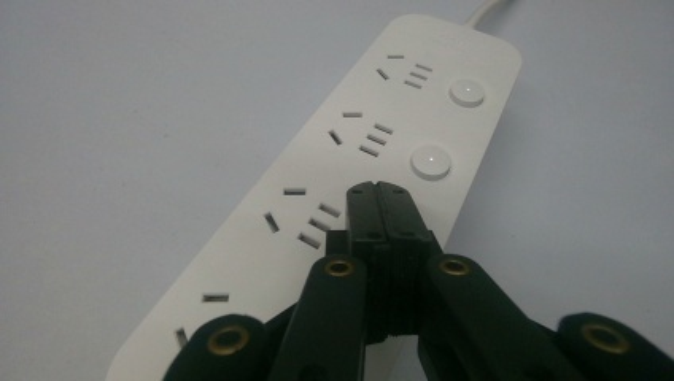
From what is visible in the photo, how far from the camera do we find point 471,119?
0.140 metres

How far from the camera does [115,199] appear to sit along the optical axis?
0.502 ft

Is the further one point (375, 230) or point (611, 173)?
point (611, 173)

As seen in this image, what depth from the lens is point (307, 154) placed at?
130mm

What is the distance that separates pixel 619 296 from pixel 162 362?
161 mm

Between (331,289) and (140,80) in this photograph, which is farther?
(140,80)

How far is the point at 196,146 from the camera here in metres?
0.170

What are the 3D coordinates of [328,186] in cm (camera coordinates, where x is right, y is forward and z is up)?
(-0.3, 12.2, 0.1)

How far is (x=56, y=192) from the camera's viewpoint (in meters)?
0.154

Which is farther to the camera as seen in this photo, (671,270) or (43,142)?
(43,142)

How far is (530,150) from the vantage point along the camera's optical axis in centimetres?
17.1

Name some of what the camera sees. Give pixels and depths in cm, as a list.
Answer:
- power strip [334, 173]: 12.5 cm

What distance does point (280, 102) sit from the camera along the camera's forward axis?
18.7 cm

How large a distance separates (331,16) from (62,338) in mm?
223

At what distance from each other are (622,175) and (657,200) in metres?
0.017

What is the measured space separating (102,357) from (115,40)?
190 millimetres

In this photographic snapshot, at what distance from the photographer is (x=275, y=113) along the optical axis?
183mm

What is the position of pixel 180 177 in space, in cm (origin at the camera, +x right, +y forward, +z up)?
(-7.2, 16.0, 0.6)
